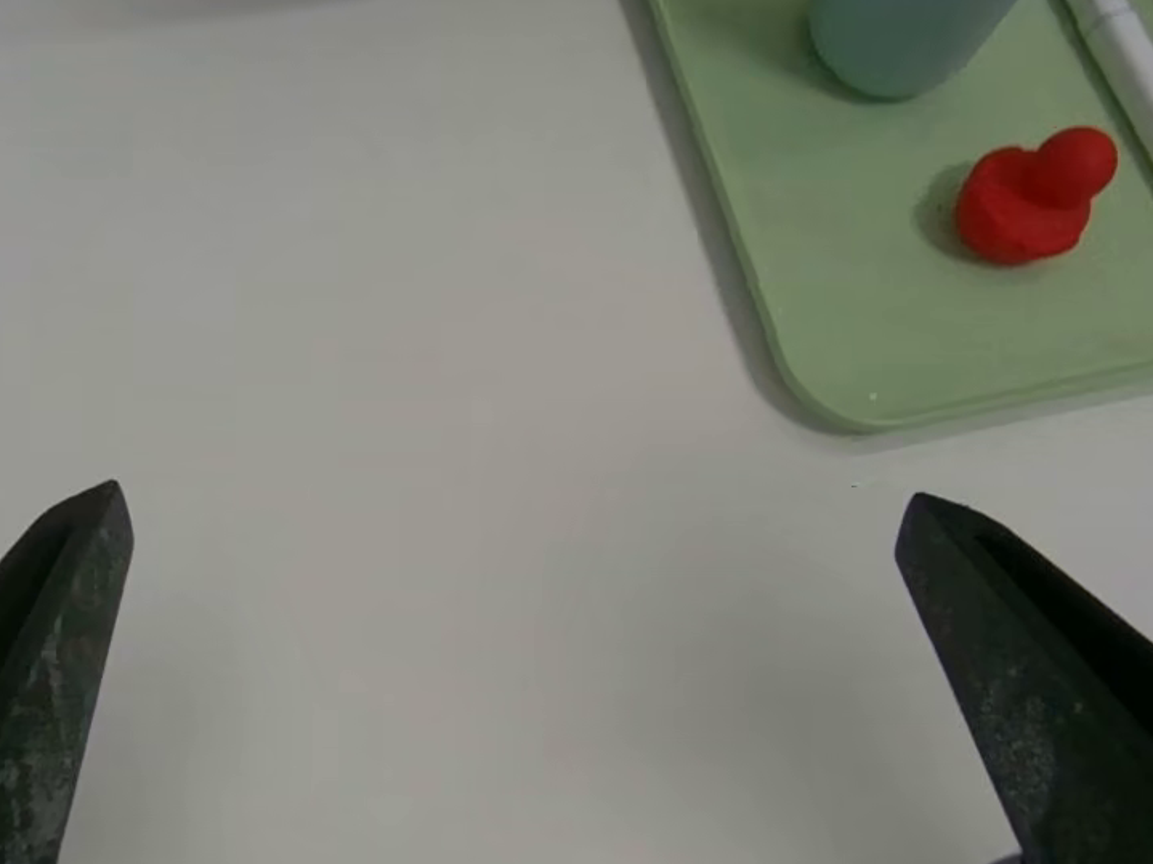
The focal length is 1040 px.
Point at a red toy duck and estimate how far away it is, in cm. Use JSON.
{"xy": [1022, 209], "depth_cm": 35.9}
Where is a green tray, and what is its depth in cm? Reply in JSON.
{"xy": [922, 337], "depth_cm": 36.9}
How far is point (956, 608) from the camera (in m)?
0.112
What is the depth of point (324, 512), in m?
0.343
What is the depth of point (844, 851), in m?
0.319
